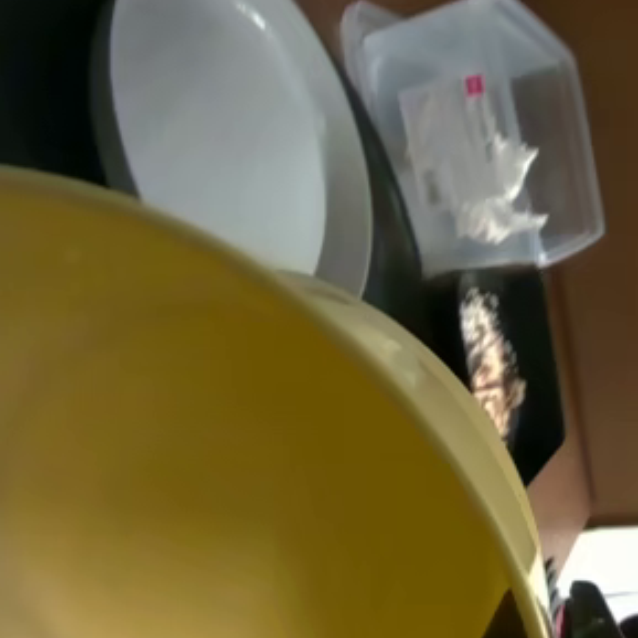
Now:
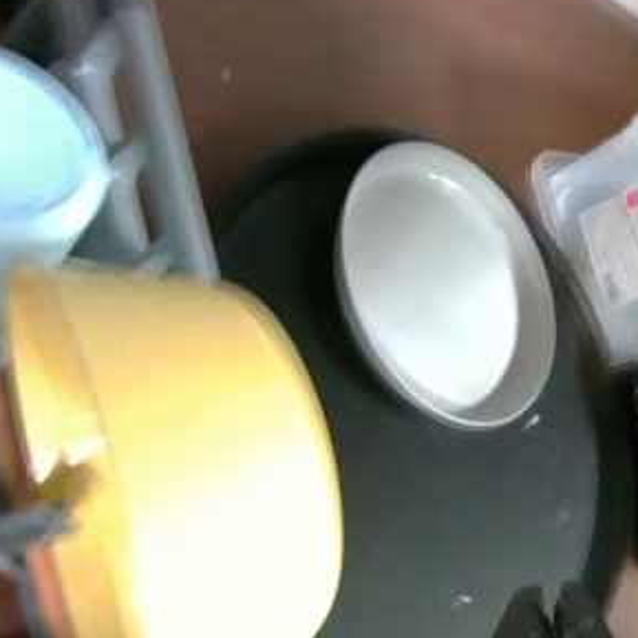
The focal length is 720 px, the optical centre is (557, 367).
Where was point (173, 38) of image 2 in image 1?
out of view
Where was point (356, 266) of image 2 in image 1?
[124, 105]
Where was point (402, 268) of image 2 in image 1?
[189, 121]
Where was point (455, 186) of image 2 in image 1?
[264, 25]
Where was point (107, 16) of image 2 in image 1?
out of view
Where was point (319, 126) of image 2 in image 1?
out of view
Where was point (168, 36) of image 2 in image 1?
out of view
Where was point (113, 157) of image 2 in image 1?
out of view
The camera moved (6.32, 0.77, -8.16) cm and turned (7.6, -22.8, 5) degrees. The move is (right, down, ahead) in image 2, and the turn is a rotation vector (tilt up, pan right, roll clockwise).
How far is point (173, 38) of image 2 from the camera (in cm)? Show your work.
Same point in image 1: out of view, so can't triangulate
Depth ≈ 35.8 cm
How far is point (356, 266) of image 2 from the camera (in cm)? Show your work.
Same point in image 1: (124, 105)
Lens distortion: small
With the camera's turn undone = (124, 105) rotated by (-7.6, 22.8, -5) degrees = (447, 258)
Shift in x = 447 - 356 = 91 px
Pixels from centre = 447 - 557 = -110 px
Depth = (focal length × move right - pixels from centre × move ahead) / shift = (720 × 6.32 - (-110) × (-8.16)) / 91 = (4550.4 - 897.6) / 91 = 3652.8 / 91 = 40.1 cm
